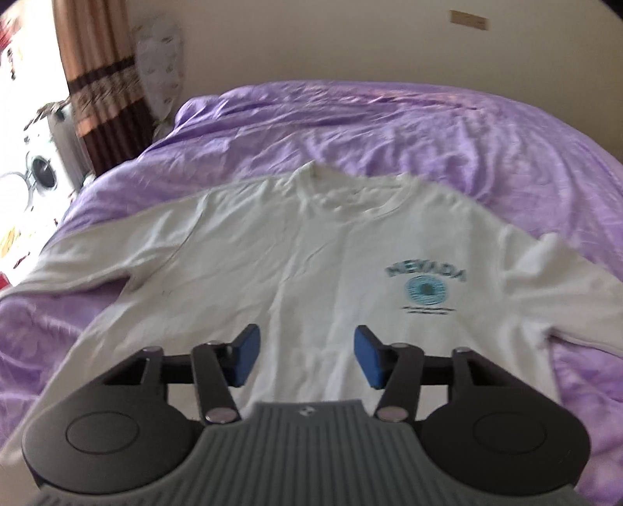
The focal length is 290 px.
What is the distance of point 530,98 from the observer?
49.14 inches

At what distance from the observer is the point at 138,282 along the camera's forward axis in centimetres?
31.7

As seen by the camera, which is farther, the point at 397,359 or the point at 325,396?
the point at 325,396

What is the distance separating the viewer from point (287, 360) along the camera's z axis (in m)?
0.25

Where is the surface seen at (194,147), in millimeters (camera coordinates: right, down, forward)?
(-245, -246, 558)

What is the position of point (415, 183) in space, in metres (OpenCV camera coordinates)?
(0.165, -0.122, 0.420)

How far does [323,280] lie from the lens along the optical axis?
1.051ft

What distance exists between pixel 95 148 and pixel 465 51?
217.6cm

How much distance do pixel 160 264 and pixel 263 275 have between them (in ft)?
0.47

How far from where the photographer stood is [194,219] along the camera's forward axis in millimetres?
411

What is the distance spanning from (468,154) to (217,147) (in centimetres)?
50.4

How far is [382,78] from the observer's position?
145.4cm

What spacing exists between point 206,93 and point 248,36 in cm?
48.6

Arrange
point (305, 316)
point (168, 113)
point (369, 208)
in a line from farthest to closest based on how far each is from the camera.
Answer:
point (168, 113), point (369, 208), point (305, 316)

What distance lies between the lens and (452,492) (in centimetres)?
3.2

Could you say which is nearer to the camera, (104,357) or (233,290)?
(104,357)

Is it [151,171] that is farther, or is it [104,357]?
[151,171]

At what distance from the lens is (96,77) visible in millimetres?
999

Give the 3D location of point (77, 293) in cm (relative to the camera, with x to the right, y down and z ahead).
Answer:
(-31.5, 4.3, 30.3)

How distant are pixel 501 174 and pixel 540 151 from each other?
0.709ft

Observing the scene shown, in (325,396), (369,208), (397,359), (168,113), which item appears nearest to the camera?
(397,359)

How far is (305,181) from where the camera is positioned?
1.460 ft

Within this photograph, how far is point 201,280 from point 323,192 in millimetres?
224
